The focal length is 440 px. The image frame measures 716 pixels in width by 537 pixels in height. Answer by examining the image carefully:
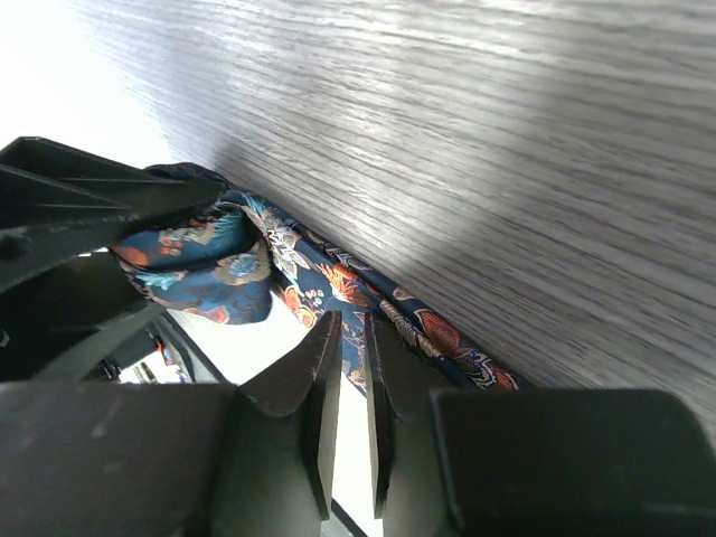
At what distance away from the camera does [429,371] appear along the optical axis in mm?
92

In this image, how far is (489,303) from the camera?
0.112 metres

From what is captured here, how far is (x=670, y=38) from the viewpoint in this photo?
2.41 inches

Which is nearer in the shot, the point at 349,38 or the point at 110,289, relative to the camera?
the point at 349,38

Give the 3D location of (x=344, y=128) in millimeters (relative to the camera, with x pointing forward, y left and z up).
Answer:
(122, 4, 39)

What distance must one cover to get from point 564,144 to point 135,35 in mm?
200

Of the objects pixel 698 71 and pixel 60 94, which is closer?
pixel 698 71

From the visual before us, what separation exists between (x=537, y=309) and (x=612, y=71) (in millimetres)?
53

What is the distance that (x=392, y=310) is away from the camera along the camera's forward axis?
13.6 cm

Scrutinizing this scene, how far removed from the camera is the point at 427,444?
41mm

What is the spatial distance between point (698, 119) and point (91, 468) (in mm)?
84

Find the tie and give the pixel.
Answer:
(235,269)

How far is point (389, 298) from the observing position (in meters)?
0.138

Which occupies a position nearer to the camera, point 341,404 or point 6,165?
point 6,165

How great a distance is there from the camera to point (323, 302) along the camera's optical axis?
162mm

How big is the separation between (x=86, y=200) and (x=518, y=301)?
0.151 m

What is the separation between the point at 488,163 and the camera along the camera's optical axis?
0.305 ft

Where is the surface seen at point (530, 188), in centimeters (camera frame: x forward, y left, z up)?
(8.8, -3.5, 1.6)
